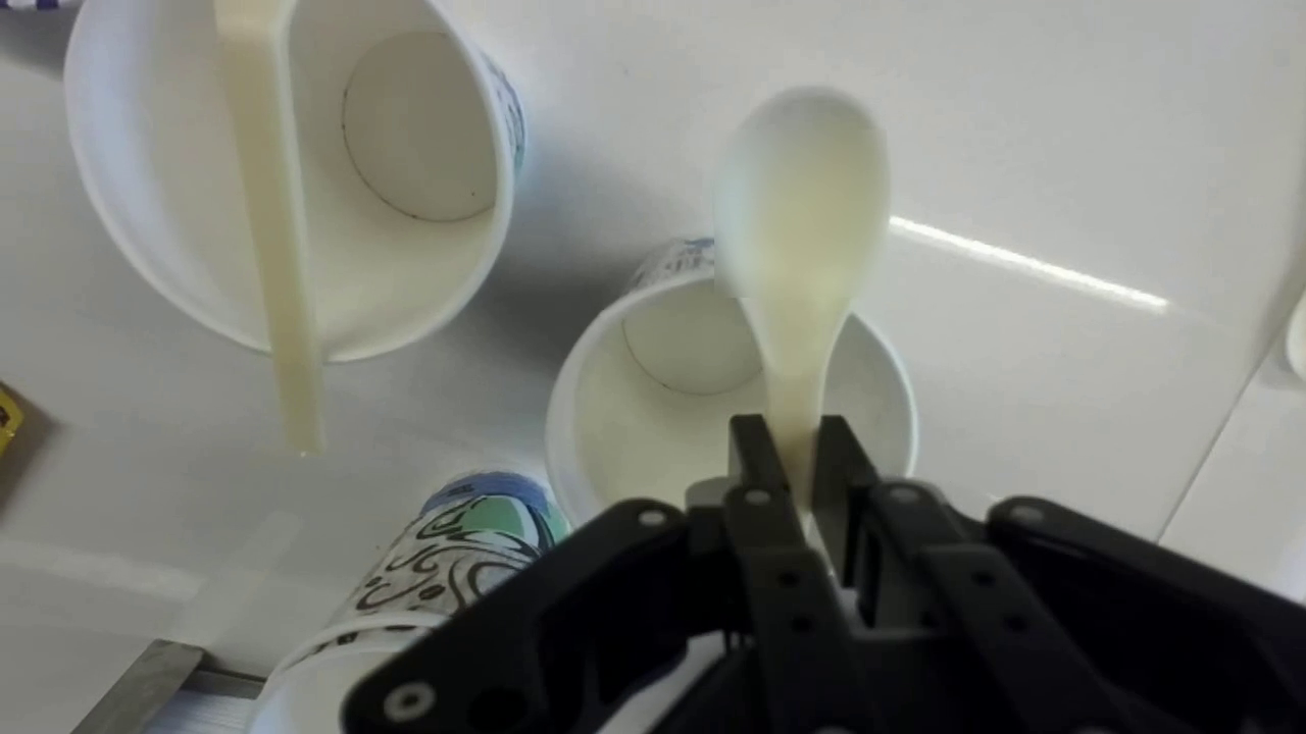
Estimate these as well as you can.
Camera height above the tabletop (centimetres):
27.2
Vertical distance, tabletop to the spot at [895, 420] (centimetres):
11.3
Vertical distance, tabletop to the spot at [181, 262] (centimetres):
10.9
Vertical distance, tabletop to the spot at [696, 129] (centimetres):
0.0
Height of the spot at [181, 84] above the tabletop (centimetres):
9.3
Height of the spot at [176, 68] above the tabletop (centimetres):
9.6
